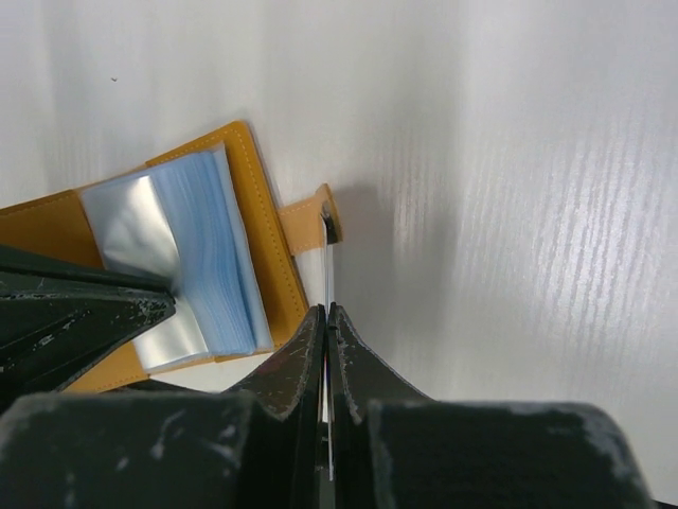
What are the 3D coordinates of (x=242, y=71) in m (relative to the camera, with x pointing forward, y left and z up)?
(0.177, 0.041, 0.080)

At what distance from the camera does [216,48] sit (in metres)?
0.179

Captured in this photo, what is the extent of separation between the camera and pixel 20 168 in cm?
23.2

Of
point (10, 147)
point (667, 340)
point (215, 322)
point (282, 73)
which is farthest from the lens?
point (10, 147)

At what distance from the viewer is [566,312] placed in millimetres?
152

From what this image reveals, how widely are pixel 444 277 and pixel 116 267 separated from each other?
0.153 m

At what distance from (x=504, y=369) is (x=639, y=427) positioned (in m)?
0.050

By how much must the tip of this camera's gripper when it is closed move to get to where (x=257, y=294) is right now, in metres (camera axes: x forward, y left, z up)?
(0.035, 0.032, 0.004)

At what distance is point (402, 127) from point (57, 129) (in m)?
0.184

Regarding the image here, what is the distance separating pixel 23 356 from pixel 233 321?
8.1 centimetres

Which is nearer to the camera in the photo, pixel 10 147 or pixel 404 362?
pixel 404 362

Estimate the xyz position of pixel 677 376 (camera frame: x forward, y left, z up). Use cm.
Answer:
(14.4, -11.9, -4.2)

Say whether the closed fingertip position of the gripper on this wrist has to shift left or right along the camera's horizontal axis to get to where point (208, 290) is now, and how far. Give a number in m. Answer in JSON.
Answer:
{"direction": "left", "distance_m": 0.056}

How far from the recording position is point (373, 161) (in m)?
0.166

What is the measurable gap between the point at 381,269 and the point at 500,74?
84 millimetres

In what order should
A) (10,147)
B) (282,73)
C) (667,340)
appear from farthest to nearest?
(10,147) > (282,73) > (667,340)

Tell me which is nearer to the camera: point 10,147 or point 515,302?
point 515,302

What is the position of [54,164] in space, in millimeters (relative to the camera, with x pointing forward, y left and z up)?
(223, 154, 50)

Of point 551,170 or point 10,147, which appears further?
point 10,147

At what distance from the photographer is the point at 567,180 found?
14.4 cm

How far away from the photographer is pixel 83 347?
0.578 ft

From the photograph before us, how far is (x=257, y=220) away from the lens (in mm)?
183

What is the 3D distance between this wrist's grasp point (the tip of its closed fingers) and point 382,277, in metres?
0.035

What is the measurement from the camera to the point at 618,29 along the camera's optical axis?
132 mm

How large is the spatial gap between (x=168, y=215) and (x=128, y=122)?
54mm

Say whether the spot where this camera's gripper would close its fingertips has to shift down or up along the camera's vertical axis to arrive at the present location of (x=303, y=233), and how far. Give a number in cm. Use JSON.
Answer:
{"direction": "up", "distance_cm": 3.1}

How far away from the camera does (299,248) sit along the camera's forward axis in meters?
0.183
